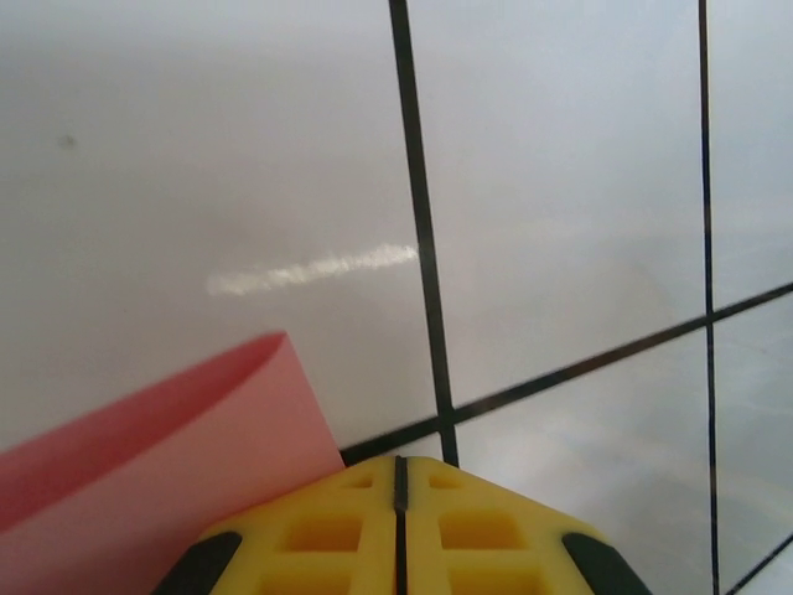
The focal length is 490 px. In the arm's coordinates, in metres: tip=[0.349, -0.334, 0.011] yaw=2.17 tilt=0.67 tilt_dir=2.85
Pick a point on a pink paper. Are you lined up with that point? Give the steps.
Pink paper: pixel (105, 496)
Spot straight below the gripper: (394, 474)
Gap right in the image: about -0.048 m
Gap up in the image: about 0.007 m, ignoring height (the point only appears below the landing spot because of the viewpoint)
Image right, in the arm's axes = (cos(yaw), sin(yaw)) = (cos(2.17), sin(2.17)) = (-0.564, 0.826)
Image up, in the arm's axes = (-sin(yaw), cos(yaw)) = (-0.826, -0.564)
Move = gap right * image right + gap up * image up = -0.048 * (-0.564, 0.826) + 0.007 * (-0.826, -0.564) = (0.021, -0.044) m
New position = tip + move = (0.349, -0.334) + (0.021, -0.044) = (0.370, -0.378) m
Distance to move = sqrt(0.021^2 + (-0.044)^2) = 0.049 m
Lined up (within 0.02 m)? 0.049 >= 0.02, so no
